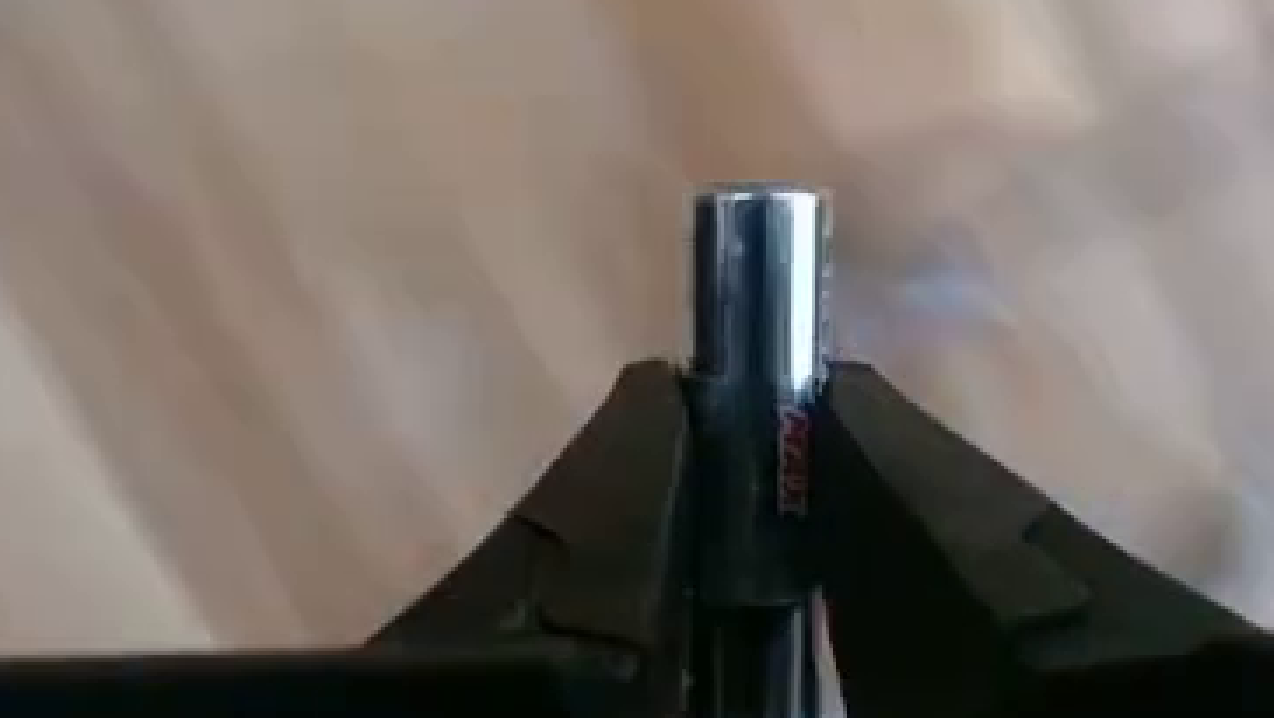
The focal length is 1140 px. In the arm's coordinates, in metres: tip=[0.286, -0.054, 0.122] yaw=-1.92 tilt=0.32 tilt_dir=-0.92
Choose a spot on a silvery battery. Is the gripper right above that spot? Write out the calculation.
Silvery battery: at (761, 344)
Going straight down, the gripper lands at: (585, 250)
Offset right in the picture ≈ -0.003 m
Offset up in the picture ≈ 0.009 m (as if seen from straight overhead; perspective puts the point's pixel below the landing spot)
Picture right, in the arm's axes = (cos(yaw), sin(yaw)) = (cos(-1.92), sin(-1.92)) = (-0.342, -0.940)
Picture up, in the arm's axes = (-sin(yaw), cos(yaw)) = (0.940, -0.342)
Move = offset right × picture right + offset up × picture up = -0.003 × (-0.342, -0.940) + 0.009 × (0.940, -0.342) = (0.009, 0.000) m
New position = tip + move = (0.286, -0.054) + (0.009, 0.000) = (0.295, -0.054) m
Distance to move = √(0.009² + 0.000²) = 0.009 m
Lined up (within 0.02 m)? 0.009 < 0.02, so yes
